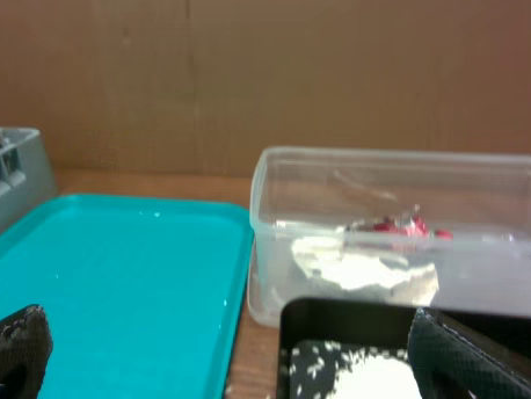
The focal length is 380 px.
what's the forward distance to the teal tray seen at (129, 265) from the fingertips along the gripper's pointing direction
Give it in cm. Number only. Answer: 27.4
Does the teal tray lie left or right of the jaws? Answer: left
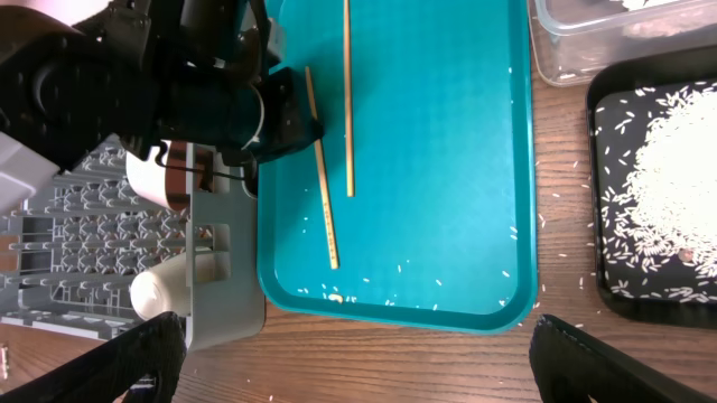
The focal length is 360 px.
what's the forward distance to the teal tray seen at (427, 242) from the fingertips along the gripper's pointing direction
Give it in cm. Number only. Answer: 23.8
Does the teal tray seen at (427, 242) lie left or right of the jaws? Answer: right
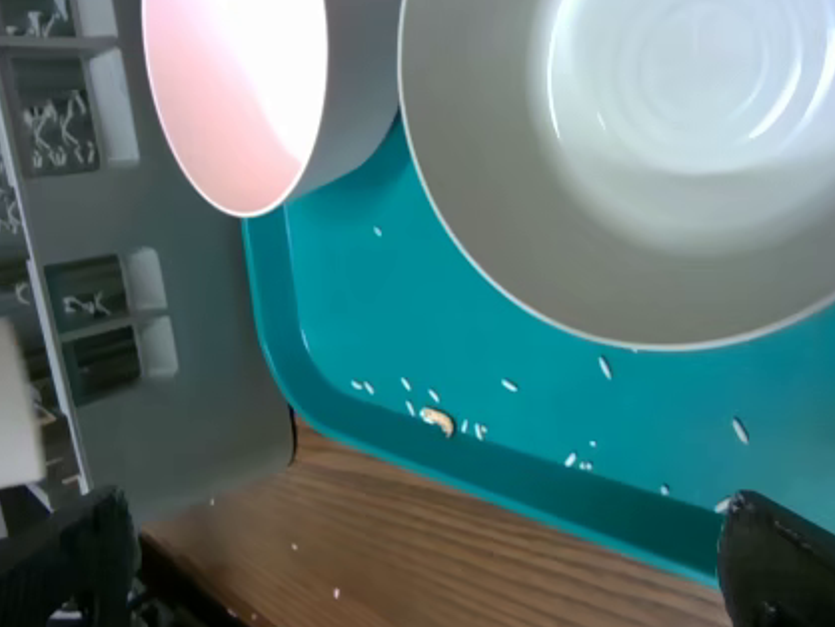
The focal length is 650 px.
what's the forward distance to the bowl seen at (702, 98) from the fingertips along the gripper's pointing direction
Give it in cm. Number only. Answer: 9.5
Does the bowl seen at (702, 98) lie left or right of the jaws? Answer: right
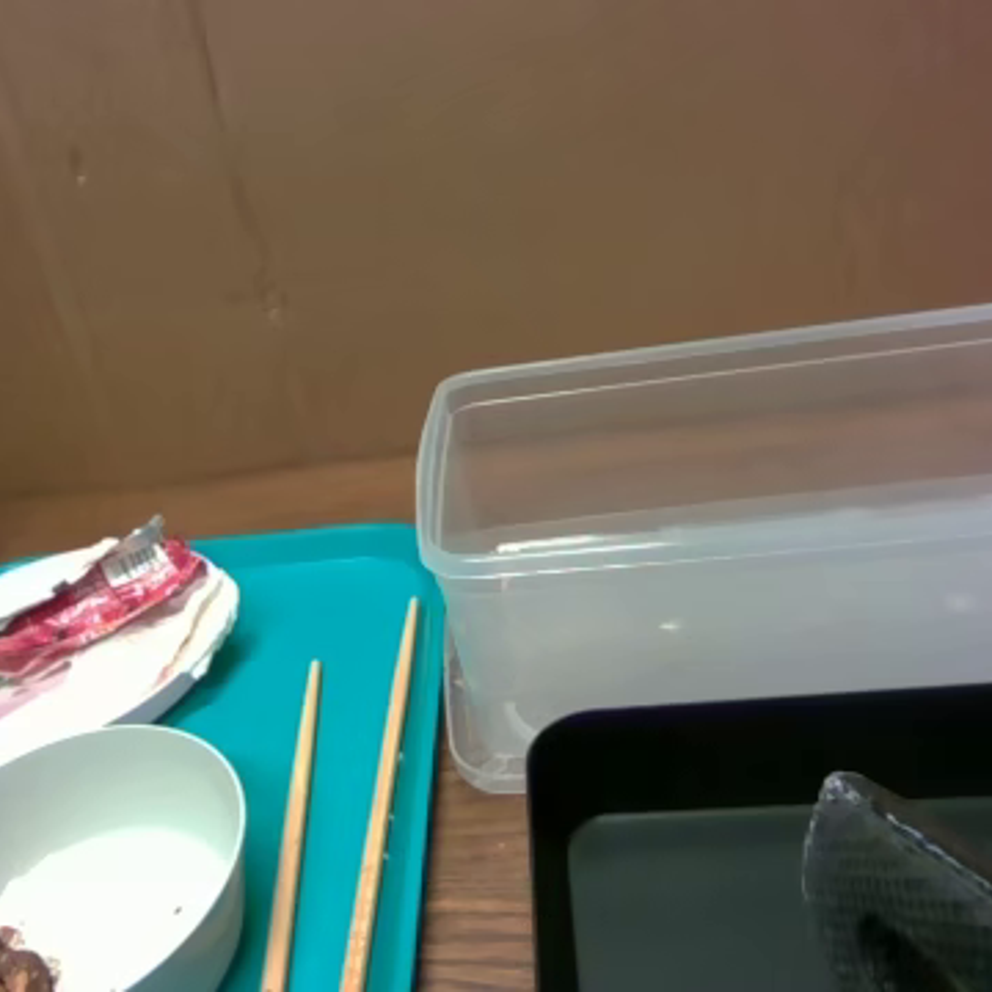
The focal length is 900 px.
what's the forward distance to the bowl seen at (97, 825) from the fingertips along the gripper's pointing direction
Give it in cm. Number only. Answer: 17.7
Does the bowl seen at (97, 825) lie left or right of the jaws? Answer: left
